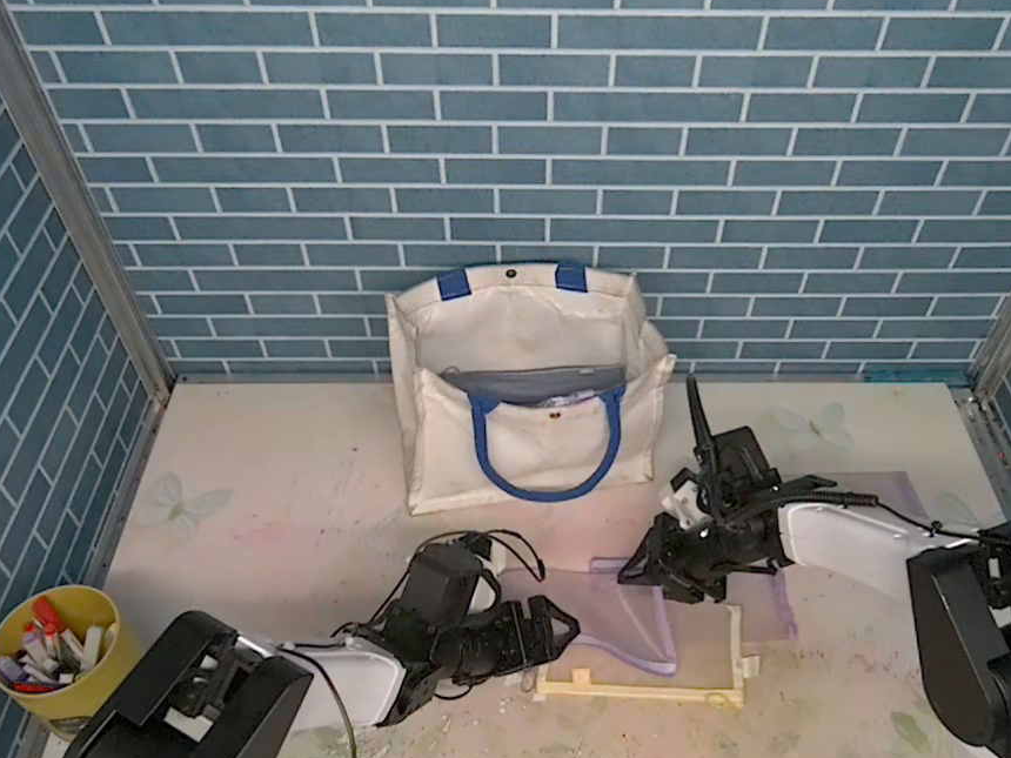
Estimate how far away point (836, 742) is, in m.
0.905
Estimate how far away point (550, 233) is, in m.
1.084
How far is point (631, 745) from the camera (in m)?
0.902
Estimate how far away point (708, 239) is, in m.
1.098
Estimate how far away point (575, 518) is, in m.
1.076
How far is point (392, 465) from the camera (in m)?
1.137
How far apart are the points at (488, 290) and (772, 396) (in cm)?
44.6
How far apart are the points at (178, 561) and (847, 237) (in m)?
0.920
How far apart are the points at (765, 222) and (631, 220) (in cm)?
16.6
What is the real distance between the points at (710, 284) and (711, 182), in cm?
15.6
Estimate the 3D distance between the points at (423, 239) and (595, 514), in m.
0.408
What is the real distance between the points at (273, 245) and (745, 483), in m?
0.666
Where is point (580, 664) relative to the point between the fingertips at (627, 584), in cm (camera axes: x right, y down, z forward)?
-5.5, 8.2, -3.7
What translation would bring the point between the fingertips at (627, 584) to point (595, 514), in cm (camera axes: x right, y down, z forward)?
-3.0, -7.3, 10.2
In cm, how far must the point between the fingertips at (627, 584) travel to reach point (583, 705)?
14.3
